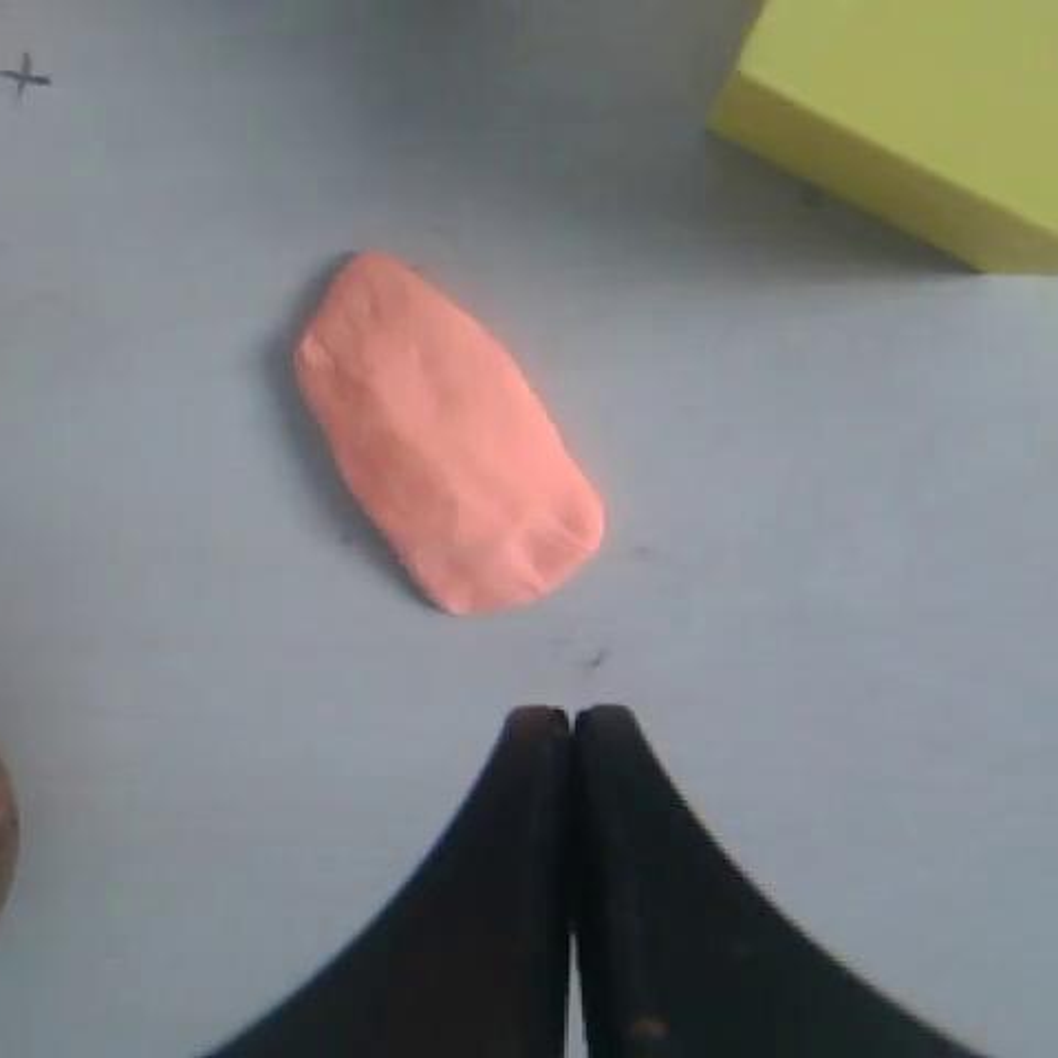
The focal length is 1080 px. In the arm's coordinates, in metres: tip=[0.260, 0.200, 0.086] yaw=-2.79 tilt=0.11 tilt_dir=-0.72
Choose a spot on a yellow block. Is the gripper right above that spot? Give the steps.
Yellow block: at (1032, 133)
Spot straight below the gripper: (587, 530)
Gap right in the image ~ 0.059 m
Gap up in the image ~ 0.073 m
Image right, in the arm's axes = (cos(yaw), sin(yaw)) = (cos(-2.79), sin(-2.79)) = (-0.939, -0.344)
Image up, in the arm's axes = (-sin(yaw), cos(yaw)) = (0.344, -0.939)
Move = gap right * image right + gap up * image up = 0.059 * (-0.939, -0.344) + 0.073 * (0.344, -0.939) = (-0.030, -0.089) m
Goal = tip + move = (0.260, 0.200) + (-0.030, -0.089) = (0.230, 0.111) m
Distance to move = sqrt((-0.030)**2 + (-0.089)**2) = 0.094 m
Lined up (within 0.02 m)? 0.094 >= 0.02, so no
